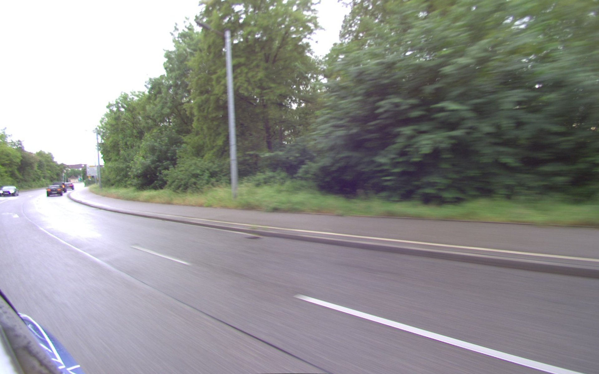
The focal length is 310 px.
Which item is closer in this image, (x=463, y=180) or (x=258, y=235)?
(x=258, y=235)

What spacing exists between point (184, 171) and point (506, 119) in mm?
19316

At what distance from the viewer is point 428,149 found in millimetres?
8788

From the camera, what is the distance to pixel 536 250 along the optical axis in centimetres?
529

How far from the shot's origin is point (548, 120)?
28.4 feet

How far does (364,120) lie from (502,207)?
575 centimetres

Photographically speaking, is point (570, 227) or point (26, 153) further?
point (26, 153)

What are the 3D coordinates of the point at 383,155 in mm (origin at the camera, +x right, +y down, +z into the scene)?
(3085, -1033, 10804)

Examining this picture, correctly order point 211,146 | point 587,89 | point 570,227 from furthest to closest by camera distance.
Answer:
point 211,146
point 587,89
point 570,227

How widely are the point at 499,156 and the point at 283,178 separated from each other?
446 inches

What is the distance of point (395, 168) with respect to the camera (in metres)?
11.4

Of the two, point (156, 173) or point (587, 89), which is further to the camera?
point (156, 173)

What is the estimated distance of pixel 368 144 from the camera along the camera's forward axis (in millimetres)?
14172

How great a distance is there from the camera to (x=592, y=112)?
8.69 m

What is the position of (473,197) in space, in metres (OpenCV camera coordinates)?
(5.63, 0.36, 9.82)

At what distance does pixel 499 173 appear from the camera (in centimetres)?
931

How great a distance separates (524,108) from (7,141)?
84597 millimetres

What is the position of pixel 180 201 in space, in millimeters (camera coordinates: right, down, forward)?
(-7364, 989, 20068)

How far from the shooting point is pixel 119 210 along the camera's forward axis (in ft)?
69.5

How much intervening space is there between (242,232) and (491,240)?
21.4ft

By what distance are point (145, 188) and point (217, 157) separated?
341 inches

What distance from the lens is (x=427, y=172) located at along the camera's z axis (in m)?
10.5

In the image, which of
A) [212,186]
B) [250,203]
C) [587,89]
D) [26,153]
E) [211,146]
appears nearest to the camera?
[587,89]
